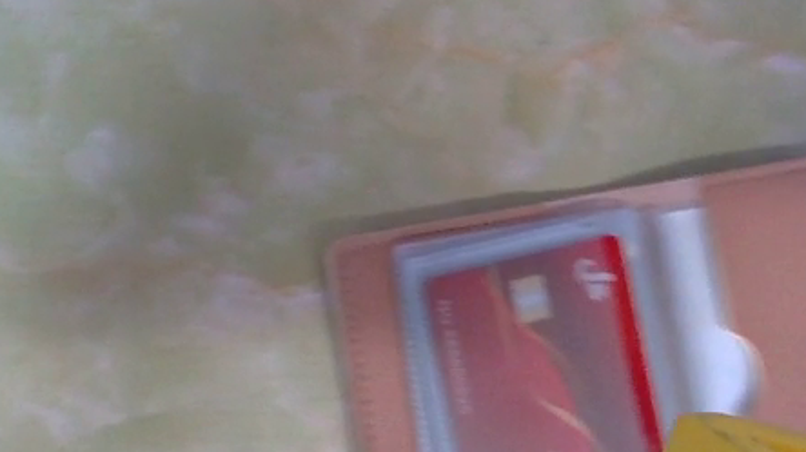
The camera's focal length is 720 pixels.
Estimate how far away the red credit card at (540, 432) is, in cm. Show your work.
True size ≈ 5.2 cm
Edges: (456, 449), (653, 411)
Apparent size = sqrt((653 - 456)^2 + (449 - 411)^2) = 201 px
Depth = focal length * true size / apparent size = 720 * 5.2 / 201 = 18.6 cm
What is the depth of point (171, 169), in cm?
17.0
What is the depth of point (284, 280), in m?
0.173
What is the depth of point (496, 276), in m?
0.181
